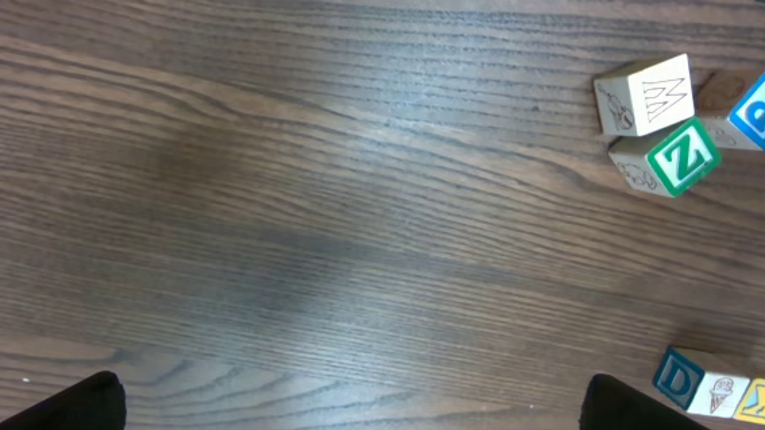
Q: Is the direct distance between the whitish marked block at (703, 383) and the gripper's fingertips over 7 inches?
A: Yes
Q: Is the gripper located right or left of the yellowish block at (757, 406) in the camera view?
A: Left
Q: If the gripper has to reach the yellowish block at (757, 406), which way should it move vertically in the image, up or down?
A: Down
